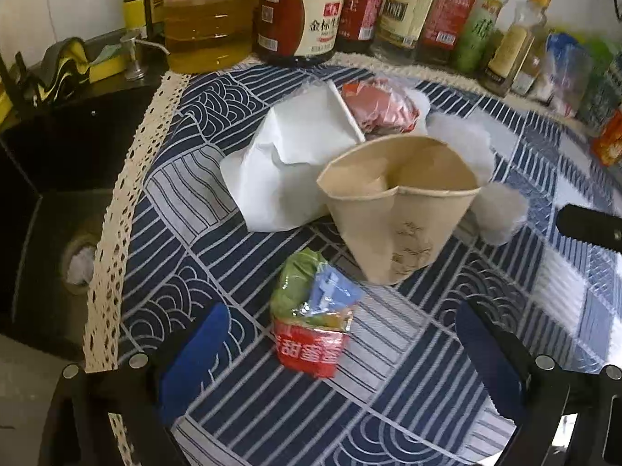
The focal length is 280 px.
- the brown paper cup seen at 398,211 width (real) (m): 0.080
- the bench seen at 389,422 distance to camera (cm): 14.0
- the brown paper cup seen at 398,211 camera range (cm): 13.7
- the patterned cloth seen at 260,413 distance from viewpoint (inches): 5.1
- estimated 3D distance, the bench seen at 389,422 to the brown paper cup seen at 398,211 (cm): 12.7
